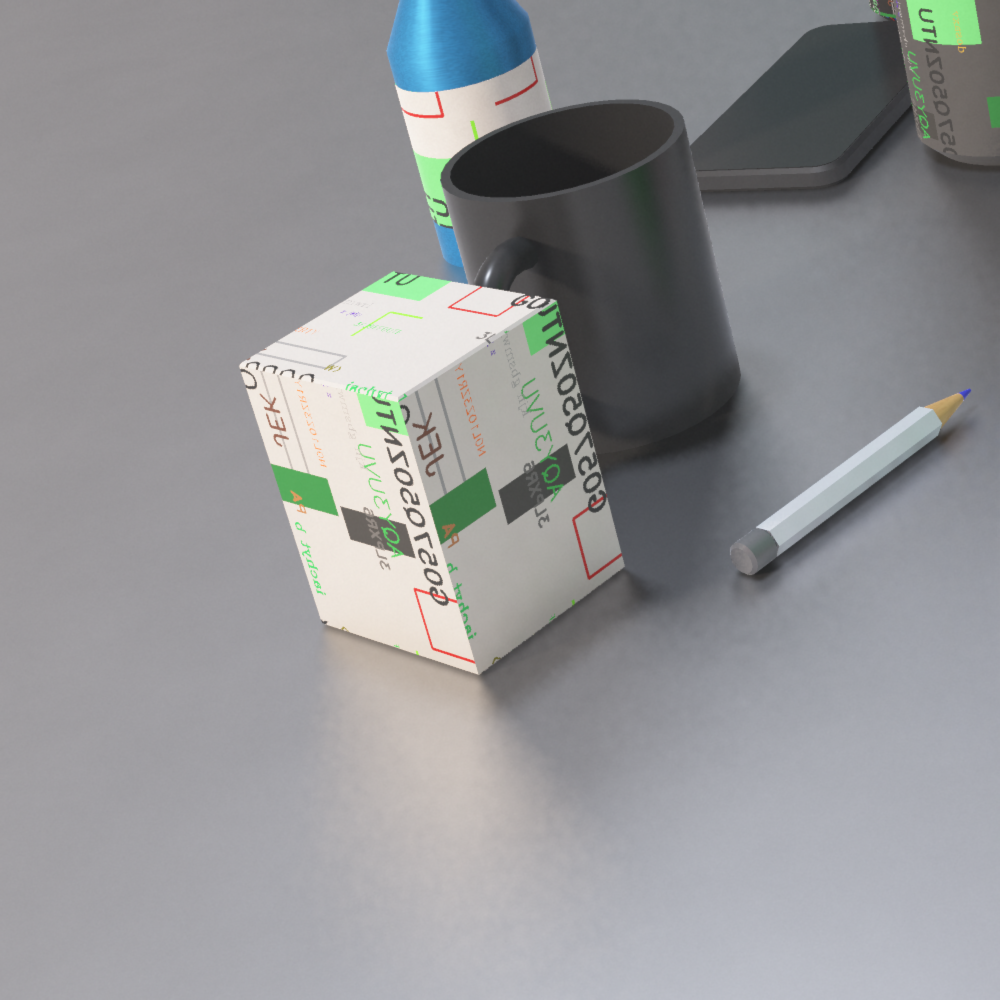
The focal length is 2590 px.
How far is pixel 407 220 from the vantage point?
967 millimetres

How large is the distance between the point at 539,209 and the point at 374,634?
5.09 inches

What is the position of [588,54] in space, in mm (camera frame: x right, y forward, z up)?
(37, 1088, 187)

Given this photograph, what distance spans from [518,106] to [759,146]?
3.73 inches

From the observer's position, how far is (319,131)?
108.6cm

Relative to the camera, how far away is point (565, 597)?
0.680m

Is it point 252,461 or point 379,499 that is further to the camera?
point 252,461

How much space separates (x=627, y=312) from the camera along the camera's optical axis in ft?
2.418

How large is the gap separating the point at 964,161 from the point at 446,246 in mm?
182

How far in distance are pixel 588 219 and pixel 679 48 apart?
363 mm

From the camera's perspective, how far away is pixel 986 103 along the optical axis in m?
0.858

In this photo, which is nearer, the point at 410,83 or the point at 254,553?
the point at 254,553

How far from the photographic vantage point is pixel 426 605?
664mm

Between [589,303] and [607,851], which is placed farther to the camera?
[589,303]

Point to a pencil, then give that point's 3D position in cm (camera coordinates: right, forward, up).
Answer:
[842,485], at (9.1, 69.0, 0.4)

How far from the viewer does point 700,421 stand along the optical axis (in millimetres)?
760

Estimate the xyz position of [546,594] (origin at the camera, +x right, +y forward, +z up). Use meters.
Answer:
(0.012, 0.674, -0.025)

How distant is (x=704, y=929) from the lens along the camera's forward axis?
549mm

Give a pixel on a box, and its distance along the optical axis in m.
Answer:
(436, 466), 0.639 m
